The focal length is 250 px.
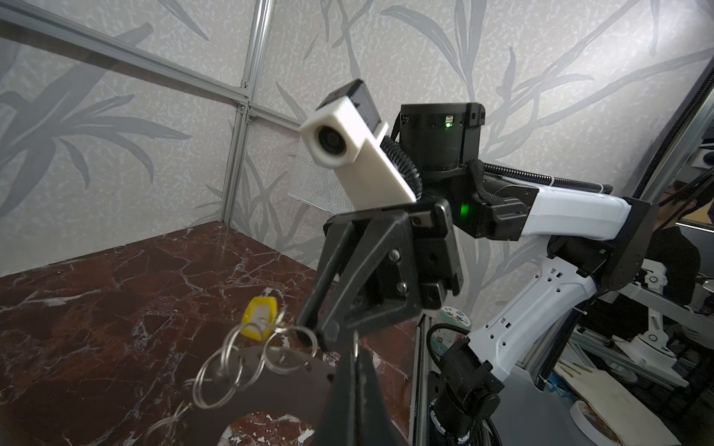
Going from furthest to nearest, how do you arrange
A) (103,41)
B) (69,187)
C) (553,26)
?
(553,26)
(69,187)
(103,41)

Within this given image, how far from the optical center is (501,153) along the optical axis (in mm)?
626

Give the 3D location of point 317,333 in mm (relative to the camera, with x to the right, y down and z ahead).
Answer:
(-19, 51, 123)

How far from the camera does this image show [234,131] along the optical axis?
2.584ft

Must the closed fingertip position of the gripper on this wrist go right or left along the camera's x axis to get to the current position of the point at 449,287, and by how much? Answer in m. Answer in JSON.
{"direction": "right", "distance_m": 0.066}

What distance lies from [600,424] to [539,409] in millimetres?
128

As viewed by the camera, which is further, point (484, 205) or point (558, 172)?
point (558, 172)

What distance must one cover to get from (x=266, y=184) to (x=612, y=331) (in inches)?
58.57

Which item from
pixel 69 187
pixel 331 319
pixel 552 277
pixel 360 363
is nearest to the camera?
pixel 360 363

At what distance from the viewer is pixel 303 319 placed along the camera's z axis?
133mm

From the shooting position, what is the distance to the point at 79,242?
518 millimetres

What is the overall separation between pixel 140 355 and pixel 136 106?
0.464 meters

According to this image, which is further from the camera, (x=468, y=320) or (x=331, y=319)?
(x=468, y=320)

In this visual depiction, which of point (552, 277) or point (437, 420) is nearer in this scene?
point (552, 277)

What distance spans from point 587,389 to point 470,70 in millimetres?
792

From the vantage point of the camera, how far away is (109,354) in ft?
1.200

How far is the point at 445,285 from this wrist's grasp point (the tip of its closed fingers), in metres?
0.103

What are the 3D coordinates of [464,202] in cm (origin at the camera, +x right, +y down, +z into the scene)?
(11.0, -1.9, 25.3)

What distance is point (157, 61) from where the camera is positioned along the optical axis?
1.669 feet

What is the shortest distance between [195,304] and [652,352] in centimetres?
148.5

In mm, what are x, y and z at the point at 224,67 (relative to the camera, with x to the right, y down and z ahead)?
(-357, -394, 683)

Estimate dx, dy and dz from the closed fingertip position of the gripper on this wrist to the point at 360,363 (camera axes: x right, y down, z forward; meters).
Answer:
(0.003, -0.006, -0.010)

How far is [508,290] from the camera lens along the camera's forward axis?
26.86 inches

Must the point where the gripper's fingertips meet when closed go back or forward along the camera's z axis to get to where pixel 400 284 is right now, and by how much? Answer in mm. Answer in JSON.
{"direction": "forward", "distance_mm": 68}

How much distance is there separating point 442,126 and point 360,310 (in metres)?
0.152

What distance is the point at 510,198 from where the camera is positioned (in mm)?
253

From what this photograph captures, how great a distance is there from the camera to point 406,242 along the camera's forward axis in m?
0.162
